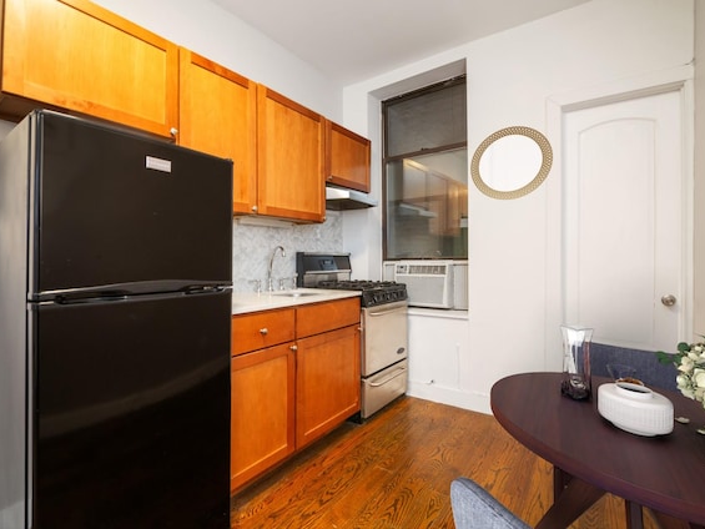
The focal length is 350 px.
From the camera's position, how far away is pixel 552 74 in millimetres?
2447

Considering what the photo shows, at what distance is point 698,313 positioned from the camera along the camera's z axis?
77.7 inches

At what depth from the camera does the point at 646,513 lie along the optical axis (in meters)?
1.65

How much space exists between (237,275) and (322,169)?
98 centimetres

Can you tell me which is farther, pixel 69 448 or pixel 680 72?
pixel 680 72

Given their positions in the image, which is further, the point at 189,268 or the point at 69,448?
the point at 189,268

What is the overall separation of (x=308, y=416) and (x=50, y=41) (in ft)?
6.83

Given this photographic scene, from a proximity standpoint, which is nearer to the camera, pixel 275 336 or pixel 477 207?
pixel 275 336

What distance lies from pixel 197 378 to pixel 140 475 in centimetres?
35

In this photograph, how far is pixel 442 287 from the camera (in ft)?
9.75

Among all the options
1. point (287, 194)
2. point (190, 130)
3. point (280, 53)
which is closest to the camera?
point (190, 130)

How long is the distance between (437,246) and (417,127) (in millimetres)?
1148

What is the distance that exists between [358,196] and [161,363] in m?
1.96

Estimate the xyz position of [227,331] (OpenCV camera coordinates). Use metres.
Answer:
(-0.54, 0.29, 1.52)

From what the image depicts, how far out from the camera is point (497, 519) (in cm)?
52

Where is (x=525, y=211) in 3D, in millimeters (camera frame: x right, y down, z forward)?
(1248, -381, 2529)

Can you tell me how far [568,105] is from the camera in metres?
2.39

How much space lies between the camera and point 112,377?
115cm

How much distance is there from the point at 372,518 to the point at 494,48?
3.15 meters

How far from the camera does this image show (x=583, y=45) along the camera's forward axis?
234 cm

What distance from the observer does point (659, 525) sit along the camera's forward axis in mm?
1372

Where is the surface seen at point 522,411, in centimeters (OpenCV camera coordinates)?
(55, 47, 114)

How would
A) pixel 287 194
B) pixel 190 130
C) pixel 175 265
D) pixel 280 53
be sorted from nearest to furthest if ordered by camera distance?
pixel 175 265 < pixel 190 130 < pixel 287 194 < pixel 280 53
